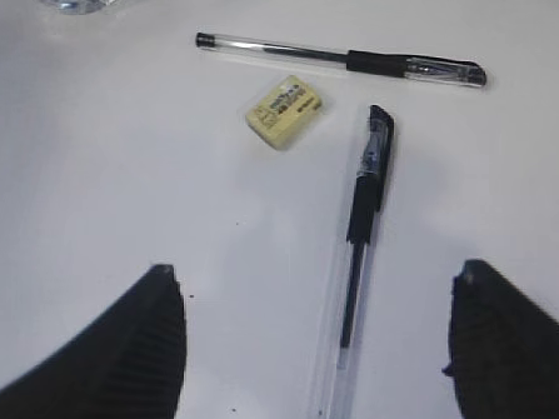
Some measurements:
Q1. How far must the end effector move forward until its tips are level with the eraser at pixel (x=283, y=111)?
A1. 17.4 cm

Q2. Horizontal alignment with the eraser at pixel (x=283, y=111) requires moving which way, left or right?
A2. left

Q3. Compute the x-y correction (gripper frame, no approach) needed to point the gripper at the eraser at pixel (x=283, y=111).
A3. 1.1 cm to the left / 3.0 cm down

